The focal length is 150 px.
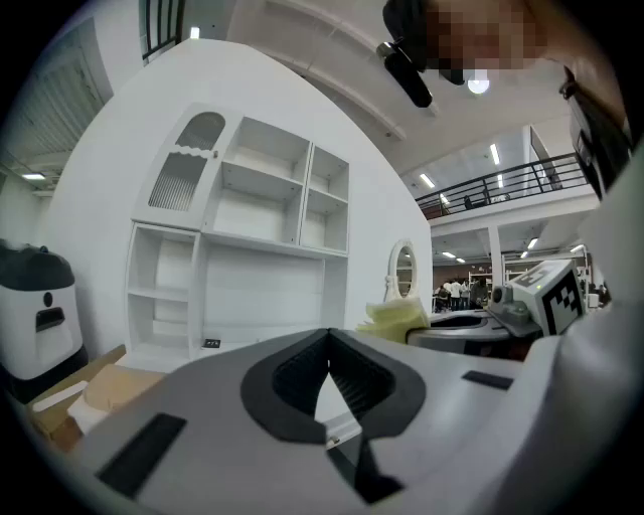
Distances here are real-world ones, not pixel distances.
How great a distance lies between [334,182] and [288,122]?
0.664 metres

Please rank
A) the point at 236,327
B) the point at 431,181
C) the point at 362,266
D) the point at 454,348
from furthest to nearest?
the point at 431,181, the point at 362,266, the point at 236,327, the point at 454,348

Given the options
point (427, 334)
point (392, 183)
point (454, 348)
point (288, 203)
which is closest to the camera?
point (454, 348)

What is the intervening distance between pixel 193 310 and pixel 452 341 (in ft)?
2.323

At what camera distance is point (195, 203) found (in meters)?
0.447

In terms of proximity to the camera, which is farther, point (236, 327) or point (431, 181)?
point (431, 181)

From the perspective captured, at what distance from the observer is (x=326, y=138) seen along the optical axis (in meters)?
1.162

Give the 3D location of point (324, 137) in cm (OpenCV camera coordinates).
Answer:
(-0.1, -105.9, 115.0)

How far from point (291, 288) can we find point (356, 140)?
163.1 cm

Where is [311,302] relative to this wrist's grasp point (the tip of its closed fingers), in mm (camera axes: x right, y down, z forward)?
(-94, 251, 852)

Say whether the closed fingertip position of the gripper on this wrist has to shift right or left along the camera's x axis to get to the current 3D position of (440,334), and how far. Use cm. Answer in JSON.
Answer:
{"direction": "right", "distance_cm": 10.4}

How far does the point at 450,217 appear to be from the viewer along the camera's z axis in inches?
136.05

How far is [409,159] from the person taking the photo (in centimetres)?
400.7

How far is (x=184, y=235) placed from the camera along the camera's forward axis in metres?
0.460

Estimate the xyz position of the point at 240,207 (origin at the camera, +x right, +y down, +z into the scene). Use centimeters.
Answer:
(-46.4, -26.8, 76.0)

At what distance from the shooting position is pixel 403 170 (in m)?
4.171

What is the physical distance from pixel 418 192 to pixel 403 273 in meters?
4.944

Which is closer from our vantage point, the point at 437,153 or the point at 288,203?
the point at 288,203

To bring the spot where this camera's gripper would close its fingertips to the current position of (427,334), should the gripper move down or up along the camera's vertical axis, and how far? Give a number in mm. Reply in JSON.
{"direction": "down", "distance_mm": 26}

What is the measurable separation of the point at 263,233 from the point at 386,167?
1.693 metres

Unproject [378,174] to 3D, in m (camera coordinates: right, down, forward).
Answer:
(0.603, -0.906, 1.515)

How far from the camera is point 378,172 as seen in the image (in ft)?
4.986

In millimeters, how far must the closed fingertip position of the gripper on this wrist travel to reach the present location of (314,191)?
753

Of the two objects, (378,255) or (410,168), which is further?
(410,168)

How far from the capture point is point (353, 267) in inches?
45.95

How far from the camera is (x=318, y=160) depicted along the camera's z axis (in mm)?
885

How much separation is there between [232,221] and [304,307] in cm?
65.9
